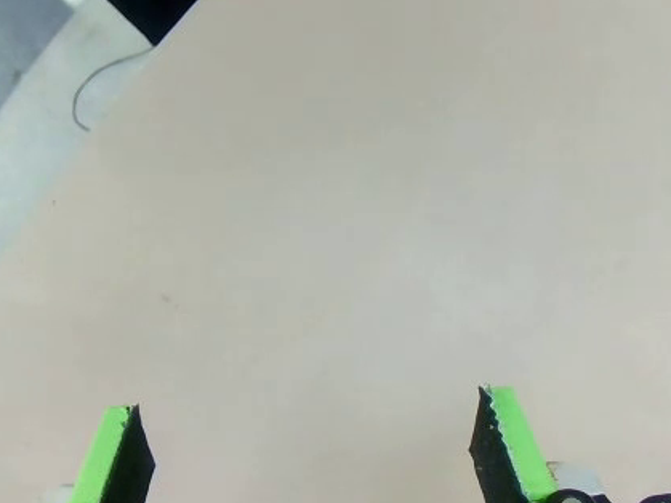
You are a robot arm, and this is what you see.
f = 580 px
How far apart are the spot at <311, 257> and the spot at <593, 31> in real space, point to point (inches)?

~12.5 inches.

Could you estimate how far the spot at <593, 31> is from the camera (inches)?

~17.8 inches.

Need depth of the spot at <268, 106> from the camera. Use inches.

~19.3 inches.

